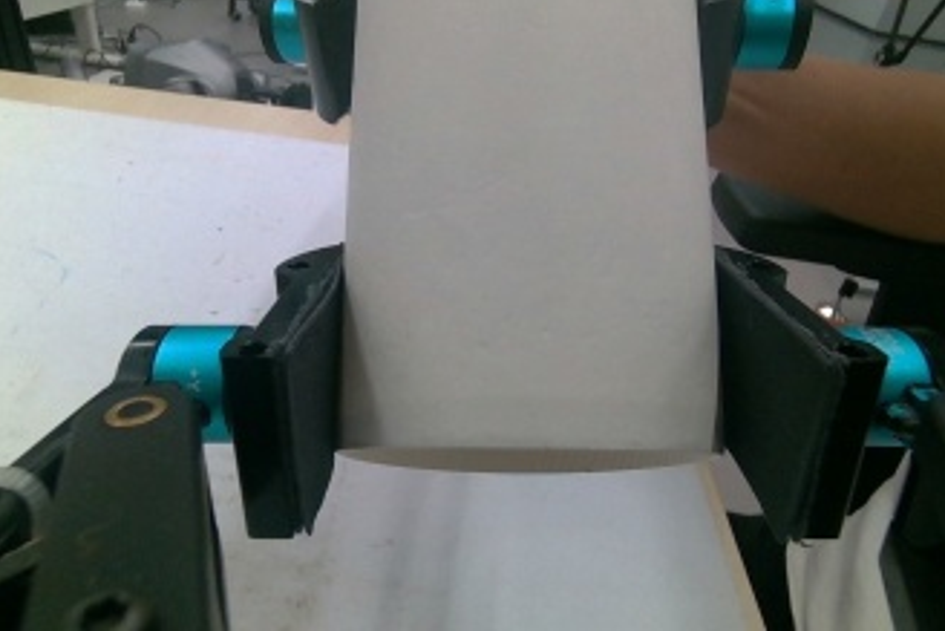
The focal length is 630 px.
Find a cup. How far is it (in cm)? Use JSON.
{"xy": [520, 229], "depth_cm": 8.6}
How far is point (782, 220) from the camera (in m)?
0.34
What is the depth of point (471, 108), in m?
0.09
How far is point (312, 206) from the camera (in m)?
0.40
